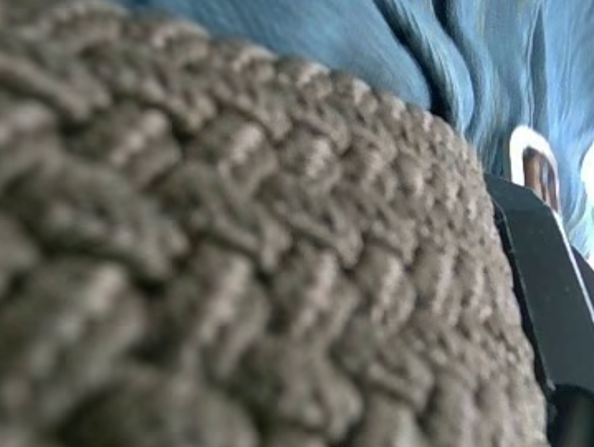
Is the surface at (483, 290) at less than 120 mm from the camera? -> yes
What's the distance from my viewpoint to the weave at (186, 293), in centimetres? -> 4.6 cm
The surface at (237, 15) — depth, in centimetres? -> 8.2 cm
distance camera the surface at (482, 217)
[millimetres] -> 65 mm
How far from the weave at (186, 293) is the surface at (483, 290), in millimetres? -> 28 mm
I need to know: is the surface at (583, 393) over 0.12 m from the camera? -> no
